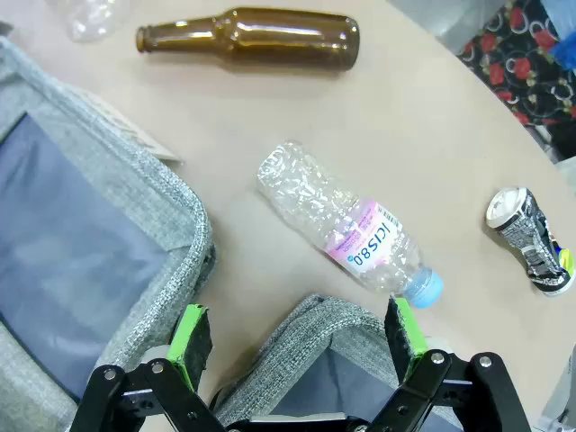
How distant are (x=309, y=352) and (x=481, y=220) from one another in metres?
0.236

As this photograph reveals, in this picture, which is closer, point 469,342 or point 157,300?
point 157,300

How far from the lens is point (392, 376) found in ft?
0.815

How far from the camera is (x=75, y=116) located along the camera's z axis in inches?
7.05

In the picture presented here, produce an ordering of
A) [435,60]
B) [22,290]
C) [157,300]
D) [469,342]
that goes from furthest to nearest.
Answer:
[435,60] > [469,342] > [22,290] > [157,300]

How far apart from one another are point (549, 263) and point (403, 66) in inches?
10.21

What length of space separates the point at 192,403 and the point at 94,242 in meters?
0.212

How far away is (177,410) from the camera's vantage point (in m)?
0.073

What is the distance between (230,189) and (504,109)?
1.114 feet

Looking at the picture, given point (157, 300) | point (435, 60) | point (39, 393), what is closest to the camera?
point (157, 300)

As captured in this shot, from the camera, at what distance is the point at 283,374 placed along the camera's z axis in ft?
0.557

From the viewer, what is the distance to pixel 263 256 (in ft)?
0.855

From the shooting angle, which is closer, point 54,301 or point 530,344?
point 54,301

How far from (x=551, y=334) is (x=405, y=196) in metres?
0.278

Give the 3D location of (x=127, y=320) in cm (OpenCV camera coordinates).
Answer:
(-12.9, 7.9, 23.1)

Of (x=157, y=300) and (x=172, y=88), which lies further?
(x=172, y=88)

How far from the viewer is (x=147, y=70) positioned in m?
0.267

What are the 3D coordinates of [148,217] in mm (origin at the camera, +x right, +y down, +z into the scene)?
(-110, -4, 241)

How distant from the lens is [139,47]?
0.243 metres

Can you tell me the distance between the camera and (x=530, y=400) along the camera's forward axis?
282mm

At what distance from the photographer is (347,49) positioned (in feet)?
0.836

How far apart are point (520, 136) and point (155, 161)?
40.1 centimetres

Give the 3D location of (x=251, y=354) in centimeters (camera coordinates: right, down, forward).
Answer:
(-3.0, 10.7, 24.8)
